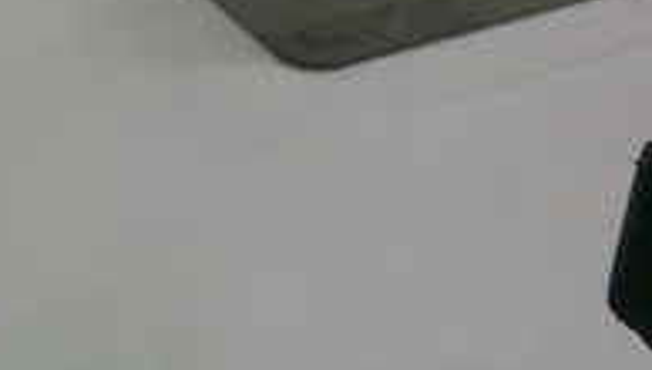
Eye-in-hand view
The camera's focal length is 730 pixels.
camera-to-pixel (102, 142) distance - 26.0 cm
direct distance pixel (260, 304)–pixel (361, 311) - 2.9 cm
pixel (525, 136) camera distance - 29.4 cm
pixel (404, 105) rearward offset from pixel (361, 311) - 8.4 cm
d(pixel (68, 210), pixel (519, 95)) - 18.8 cm
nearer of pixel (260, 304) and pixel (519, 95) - pixel (260, 304)
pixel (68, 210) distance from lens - 23.1 cm
